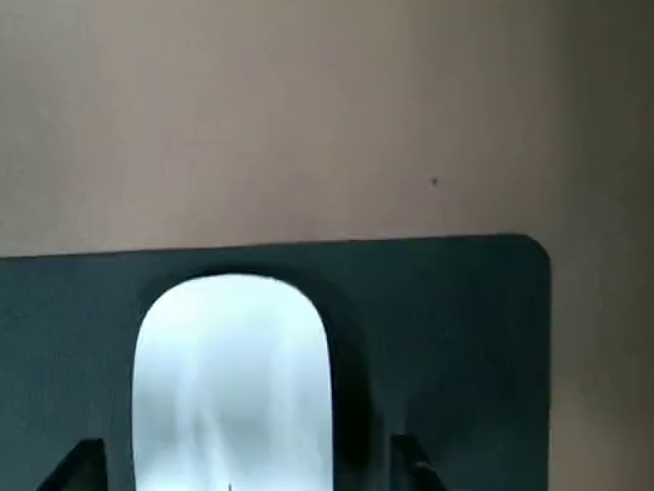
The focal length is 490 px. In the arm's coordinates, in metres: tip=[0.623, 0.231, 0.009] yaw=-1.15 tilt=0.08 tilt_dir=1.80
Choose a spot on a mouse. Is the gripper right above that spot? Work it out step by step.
Mouse: at (231, 395)
Where the gripper would land: (252, 441)
Offset right in the picture ≈ -0.004 m
Offset up in the picture ≈ 0.020 m
Picture right, in the arm's axes = (cos(yaw), sin(yaw)) = (cos(-1.15), sin(-1.15)) = (0.408, -0.913)
Picture up, in the arm's axes = (-sin(yaw), cos(yaw)) = (0.913, 0.408)
Move = offset right · picture right + offset up · picture up = -0.004 · (0.408, -0.913) + 0.020 · (0.913, 0.408) = (0.017, 0.012) m
New position = tip + move = (0.623, 0.231) + (0.017, 0.012) = (0.640, 0.243) m
Distance to move = √(0.017² + 0.012²) = 0.021 m
Lined up (within 0.02 m)? 0.021 ≥ 0.02, so no
